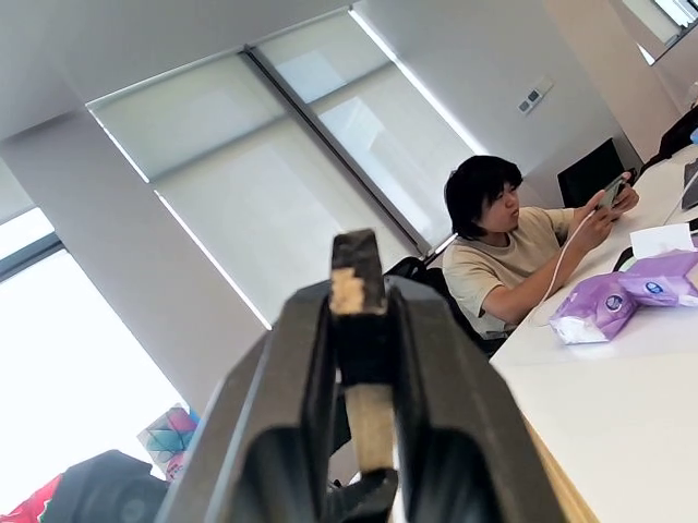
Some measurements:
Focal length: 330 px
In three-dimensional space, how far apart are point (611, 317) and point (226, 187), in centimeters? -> 196.6 centimeters
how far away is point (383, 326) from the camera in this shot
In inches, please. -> 3.1 inches
